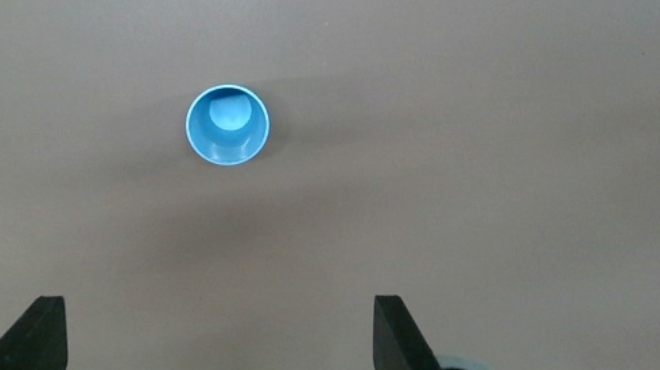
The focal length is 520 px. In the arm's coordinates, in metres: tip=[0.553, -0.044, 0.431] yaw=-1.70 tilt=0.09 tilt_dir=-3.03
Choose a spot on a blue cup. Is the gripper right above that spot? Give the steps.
Blue cup: pixel (228, 124)
Spot straight below the gripper: (237, 101)
Offset right in the picture ≈ -0.011 m
Offset up in the picture ≈ -0.026 m
Picture right, in the arm's axes = (cos(yaw), sin(yaw)) = (cos(-1.70), sin(-1.70)) = (-0.129, -0.992)
Picture up, in the arm's axes = (-sin(yaw), cos(yaw)) = (0.992, -0.129)
Move = offset right × picture right + offset up × picture up = -0.011 × (-0.129, -0.992) + (-0.026) × (0.992, -0.129) = (-0.024, 0.014) m
Goal = tip + move = (0.553, -0.044) + (-0.024, 0.014) = (0.529, -0.030) m
Distance to move = √((-0.024)² + 0.014²) = 0.028 m
Lined up (within 0.02 m)? 0.028 ≥ 0.02, so no
